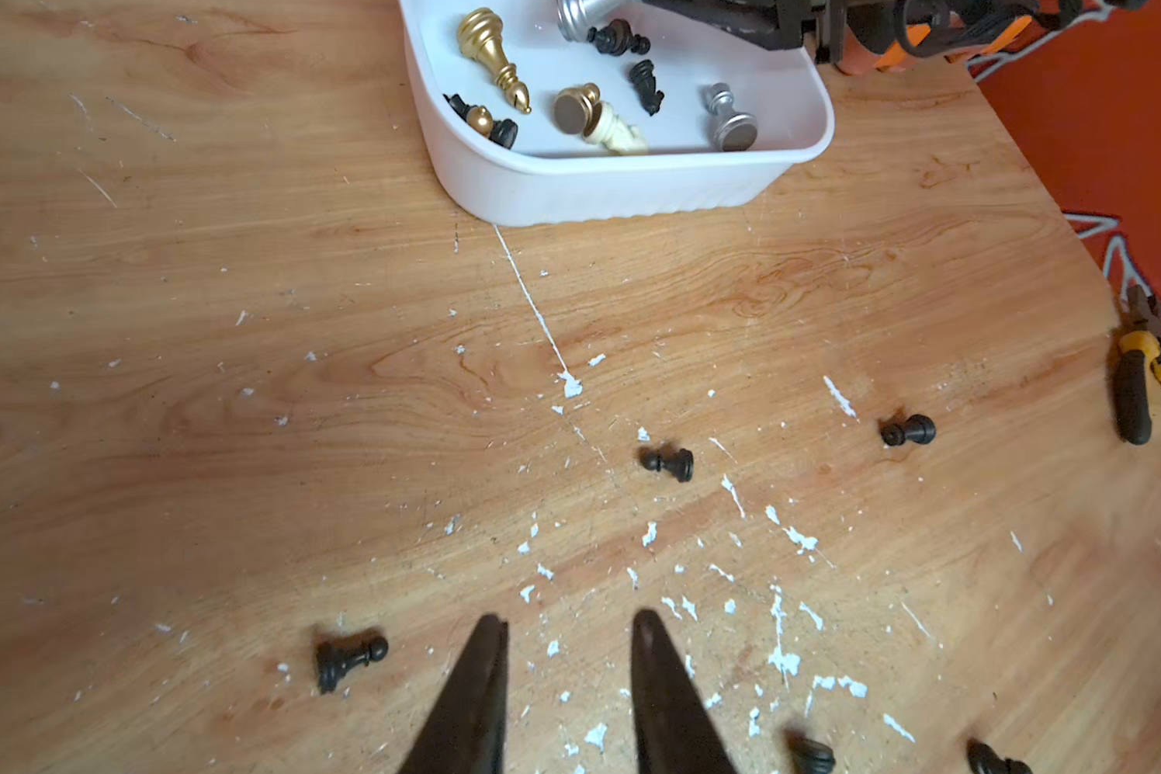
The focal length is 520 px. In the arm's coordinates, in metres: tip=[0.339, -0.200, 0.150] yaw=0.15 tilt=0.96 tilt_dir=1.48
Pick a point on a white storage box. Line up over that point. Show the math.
White storage box: at (602, 187)
Going straight down, the gripper lands at: (460, 624)
Offset right in the picture ≈ 0.045 m
Offset up in the picture ≈ 0.179 m
Picture right, in the arm's axes = (cos(yaw), sin(yaw)) = (cos(0.15), sin(0.15)) = (0.989, 0.149)
Picture up, in the arm's axes = (-sin(yaw), cos(yaw)) = (-0.149, 0.989)
Move = offset right × picture right + offset up × picture up = 0.045 × (0.989, 0.149) + 0.179 × (-0.149, 0.989) = (0.018, 0.184) m
New position = tip + move = (0.339, -0.200) + (0.018, 0.184) = (0.357, -0.016) m
Distance to move = √(0.018² + 0.184²) = 0.185 m
Lined up before the move (within 0.02 m)? 0.185 ≥ 0.02, so no
